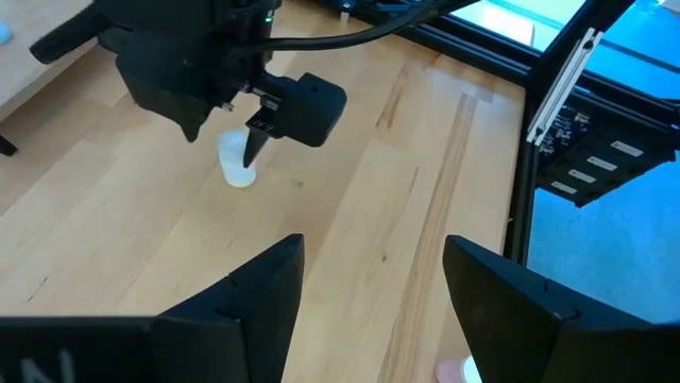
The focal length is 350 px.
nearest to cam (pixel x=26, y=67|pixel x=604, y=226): pixel x=26, y=67
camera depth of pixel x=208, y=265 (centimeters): 32
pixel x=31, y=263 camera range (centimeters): 30
